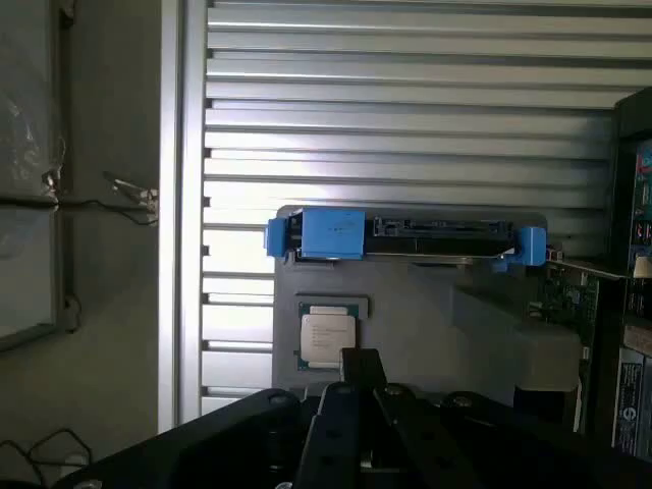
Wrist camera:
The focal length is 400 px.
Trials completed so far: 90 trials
Estimate depth: the spot at pixel (564,441). [centimeters] Leave out the unit.
8.7

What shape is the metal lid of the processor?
It is roughly square.

Between the cpu at pixel (327,338) and the point at pixel (406,233), what's closest to the camera?
point at pixel (406,233)

From this vantage point, how far off is the spot at pixel (604,212), in centimeters? Leave out the unit.
32.1

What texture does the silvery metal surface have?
It is ridged, with long parallel grooves running from side to side.

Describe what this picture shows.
A dark gripper reaches over a grey fixture holding a computer processor and a long part with blue ends, set on a ridged metal surface with circuit boards off to the right.

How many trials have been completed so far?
90 trials

